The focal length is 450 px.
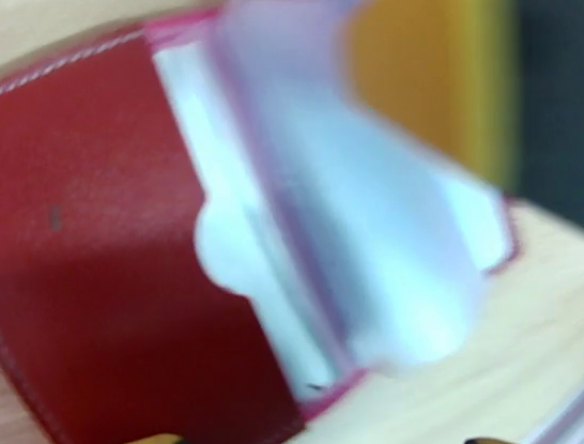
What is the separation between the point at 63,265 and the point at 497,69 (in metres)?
0.082

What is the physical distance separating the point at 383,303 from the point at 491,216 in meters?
0.059

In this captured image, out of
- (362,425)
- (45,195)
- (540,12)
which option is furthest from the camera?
(362,425)

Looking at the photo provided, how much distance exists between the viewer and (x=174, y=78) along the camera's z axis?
9.2 centimetres

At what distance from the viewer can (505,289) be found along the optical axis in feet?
0.496

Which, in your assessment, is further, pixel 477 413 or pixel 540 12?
pixel 477 413

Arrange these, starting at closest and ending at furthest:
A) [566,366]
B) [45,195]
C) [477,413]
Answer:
[45,195] → [477,413] → [566,366]

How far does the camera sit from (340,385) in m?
0.117

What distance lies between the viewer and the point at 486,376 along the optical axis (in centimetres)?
15.0

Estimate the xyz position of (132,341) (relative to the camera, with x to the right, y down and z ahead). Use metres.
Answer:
(-0.034, 0.025, 0.088)

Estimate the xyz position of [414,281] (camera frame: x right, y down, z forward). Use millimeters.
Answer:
(29, 14, 102)

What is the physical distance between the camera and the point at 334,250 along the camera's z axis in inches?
4.08

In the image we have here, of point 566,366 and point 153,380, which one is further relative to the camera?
point 566,366

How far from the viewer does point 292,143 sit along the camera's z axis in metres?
0.099

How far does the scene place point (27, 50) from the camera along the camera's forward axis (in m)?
0.080

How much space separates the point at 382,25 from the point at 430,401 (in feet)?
0.395

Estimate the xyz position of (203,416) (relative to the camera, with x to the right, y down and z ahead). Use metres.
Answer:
(-0.021, 0.044, 0.095)

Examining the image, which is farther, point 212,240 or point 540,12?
point 212,240

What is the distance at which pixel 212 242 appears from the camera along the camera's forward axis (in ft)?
0.313

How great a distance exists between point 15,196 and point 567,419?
10.24 inches

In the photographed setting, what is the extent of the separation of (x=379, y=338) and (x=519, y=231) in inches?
3.28

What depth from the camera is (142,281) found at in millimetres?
89

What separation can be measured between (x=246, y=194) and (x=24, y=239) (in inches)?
1.95
